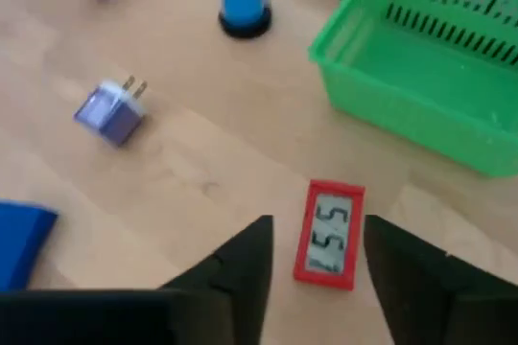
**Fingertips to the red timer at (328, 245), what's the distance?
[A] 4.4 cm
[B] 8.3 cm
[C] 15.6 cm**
B

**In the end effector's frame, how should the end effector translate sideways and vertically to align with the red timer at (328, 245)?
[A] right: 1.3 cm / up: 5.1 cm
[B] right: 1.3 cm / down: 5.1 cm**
B

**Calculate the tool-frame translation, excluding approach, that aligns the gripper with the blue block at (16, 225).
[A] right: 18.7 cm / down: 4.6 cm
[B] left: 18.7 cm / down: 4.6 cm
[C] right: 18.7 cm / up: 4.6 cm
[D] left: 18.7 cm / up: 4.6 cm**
B

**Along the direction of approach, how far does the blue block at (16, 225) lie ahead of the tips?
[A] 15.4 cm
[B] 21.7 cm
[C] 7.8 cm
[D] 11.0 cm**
C

